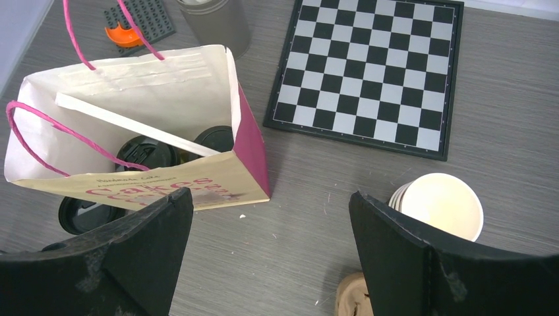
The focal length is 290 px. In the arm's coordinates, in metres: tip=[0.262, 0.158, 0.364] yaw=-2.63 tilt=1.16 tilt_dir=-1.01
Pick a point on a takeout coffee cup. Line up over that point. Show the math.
Takeout coffee cup: at (437, 200)
Going straight down, the gripper lands at: (295, 230)
Error right in the picture ≈ 0.170 m
Error up in the picture ≈ 0.024 m
Picture right, in the arm's axes = (cos(yaw), sin(yaw)) = (cos(-2.63), sin(-2.63)) = (-0.872, -0.490)
Picture up, in the arm's axes = (-sin(yaw), cos(yaw)) = (0.490, -0.872)
Move = error right · picture right + error up · picture up = 0.170 · (-0.872, -0.490) + 0.024 · (0.490, -0.872) = (-0.136, -0.104) m
Goal = tip + move = (0.262, 0.158) + (-0.136, -0.104) = (0.126, 0.054) m
Length of the move = √((-0.136)² + (-0.104)²) = 0.171 m
Lined up before moving (within 0.02 m)? 0.171 ≥ 0.02, so no
